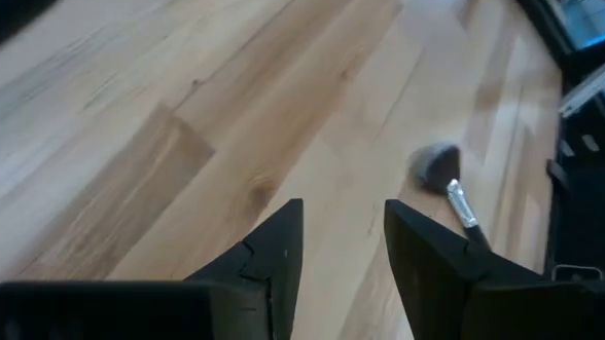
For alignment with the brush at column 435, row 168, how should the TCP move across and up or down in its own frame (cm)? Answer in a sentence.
Aligning the claw with the brush at column 435, row 168 in the gripper's frame takes 10.2 cm right and 6.1 cm down.
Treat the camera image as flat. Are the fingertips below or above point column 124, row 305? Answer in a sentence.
In the camera image, the fingertips are above point column 124, row 305.
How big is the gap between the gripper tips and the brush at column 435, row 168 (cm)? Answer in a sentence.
The gap from the gripper tips to the brush at column 435, row 168 is around 22.9 cm.
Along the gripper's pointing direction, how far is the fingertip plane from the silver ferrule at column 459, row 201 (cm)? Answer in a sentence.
The silver ferrule at column 459, row 201 lies ahead of the gripper tips, along the gripper axis, by 19.3 cm.
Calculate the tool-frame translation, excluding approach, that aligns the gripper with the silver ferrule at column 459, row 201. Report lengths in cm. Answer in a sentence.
Aligning the claw with the silver ferrule at column 459, row 201 in the gripper's frame takes 12.9 cm right and 9.5 cm down.
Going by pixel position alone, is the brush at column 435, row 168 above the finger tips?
Yes.
